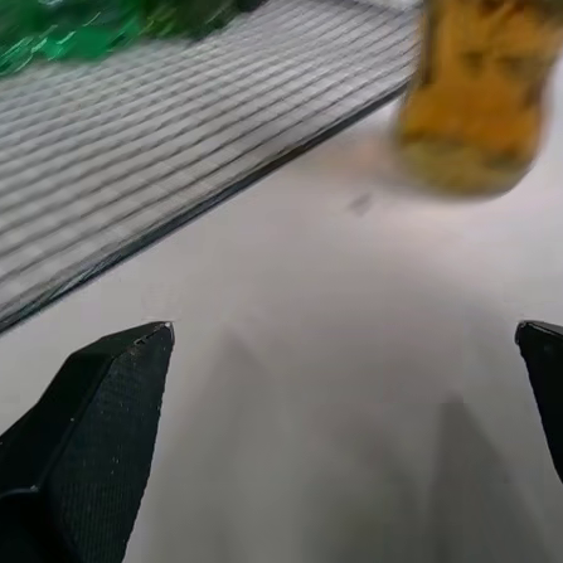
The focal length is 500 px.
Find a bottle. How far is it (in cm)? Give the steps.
Pixel: (486, 90)
Edge pixels: (415, 73), (543, 104)
Size in pixels = √((543 − 415)² + (104 − 73)²) = 132 px
Actual size ≈ 4.5 cm
Depth = focal length × actual size ÷ size in pixels = 500 × 4.5 ÷ 132 = 17.0 cm
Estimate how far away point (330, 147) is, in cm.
21.3
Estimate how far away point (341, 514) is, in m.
0.10
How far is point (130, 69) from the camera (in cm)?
27.6
